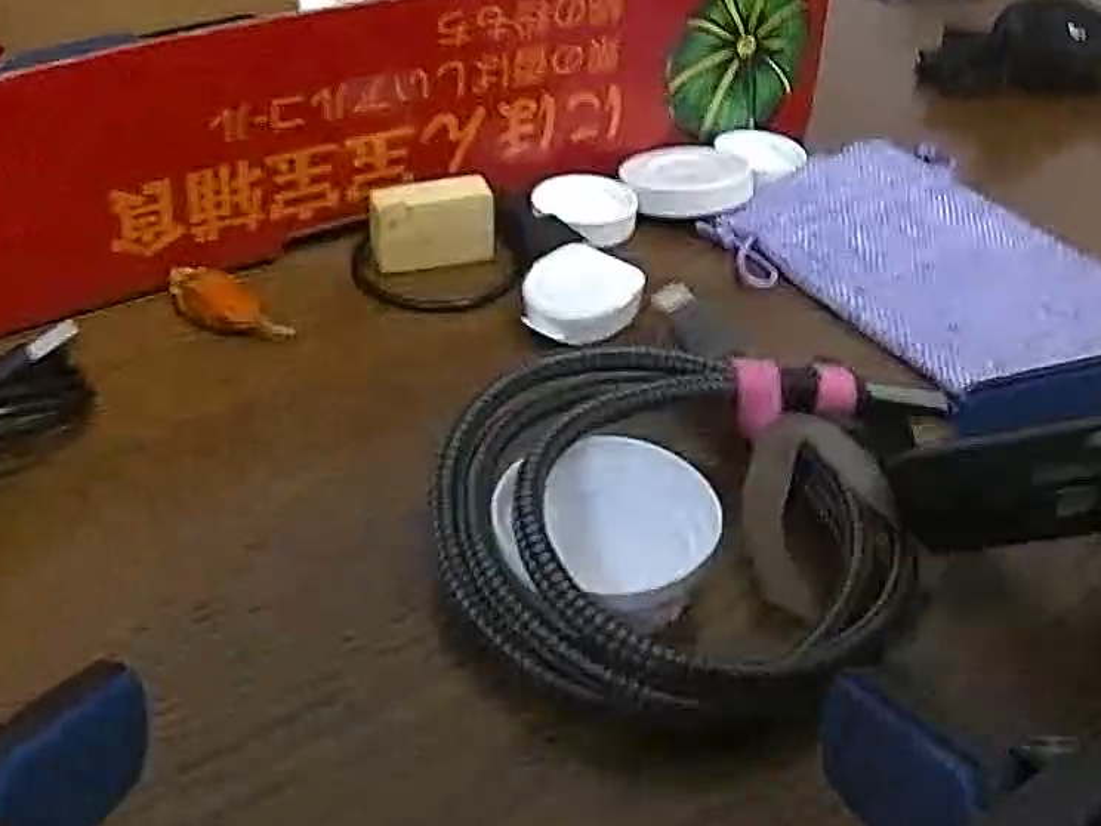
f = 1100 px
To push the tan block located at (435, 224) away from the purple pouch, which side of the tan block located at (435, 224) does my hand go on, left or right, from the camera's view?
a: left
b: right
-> b: right
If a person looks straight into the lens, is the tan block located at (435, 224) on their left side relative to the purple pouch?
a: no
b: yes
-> a: no
